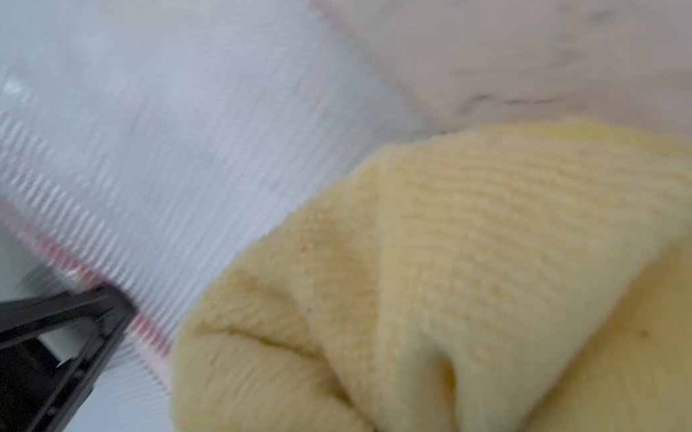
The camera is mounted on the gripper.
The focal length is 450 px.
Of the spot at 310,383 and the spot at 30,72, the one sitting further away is the spot at 30,72.
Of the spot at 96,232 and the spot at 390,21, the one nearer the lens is the spot at 390,21.
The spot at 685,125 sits 7.6cm from the camera.
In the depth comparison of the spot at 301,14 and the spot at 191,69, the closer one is the spot at 301,14.
